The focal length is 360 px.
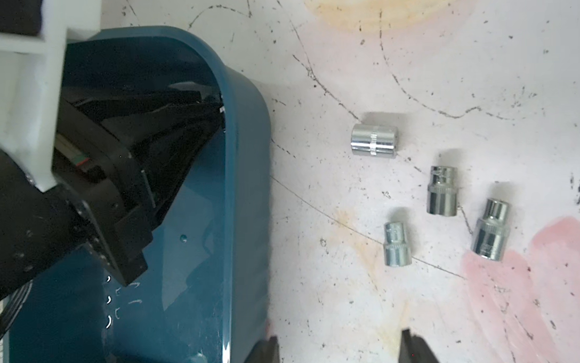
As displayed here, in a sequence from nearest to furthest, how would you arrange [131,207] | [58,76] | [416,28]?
1. [58,76]
2. [131,207]
3. [416,28]

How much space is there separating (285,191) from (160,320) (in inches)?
5.40

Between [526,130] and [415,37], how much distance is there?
8.0cm

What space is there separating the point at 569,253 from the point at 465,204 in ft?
0.188

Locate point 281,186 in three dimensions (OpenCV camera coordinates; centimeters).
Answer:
(-0.4, 0.2, 24.6)

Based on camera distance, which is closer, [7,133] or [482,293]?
[7,133]

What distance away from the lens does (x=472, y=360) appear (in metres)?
0.202

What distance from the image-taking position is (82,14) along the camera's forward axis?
0.153m

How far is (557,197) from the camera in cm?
17.8

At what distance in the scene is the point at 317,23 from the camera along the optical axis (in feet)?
0.749

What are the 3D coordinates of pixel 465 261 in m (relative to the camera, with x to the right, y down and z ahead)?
(0.103, 0.043, 0.201)

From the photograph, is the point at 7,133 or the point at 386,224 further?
the point at 386,224

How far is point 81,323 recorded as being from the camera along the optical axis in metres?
0.295

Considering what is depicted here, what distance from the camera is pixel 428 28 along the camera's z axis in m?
0.200

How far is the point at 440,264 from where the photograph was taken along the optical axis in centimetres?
20.6

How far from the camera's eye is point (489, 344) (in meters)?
0.198

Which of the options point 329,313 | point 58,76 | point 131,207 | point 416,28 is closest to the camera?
point 58,76

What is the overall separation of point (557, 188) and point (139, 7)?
310mm

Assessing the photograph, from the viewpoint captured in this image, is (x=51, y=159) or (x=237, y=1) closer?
(x=51, y=159)

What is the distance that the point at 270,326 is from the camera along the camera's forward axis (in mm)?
256

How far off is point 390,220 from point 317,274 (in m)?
0.059

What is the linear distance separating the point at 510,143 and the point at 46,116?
22.4 centimetres

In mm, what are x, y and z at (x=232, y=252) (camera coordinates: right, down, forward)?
(-27, 32, 184)
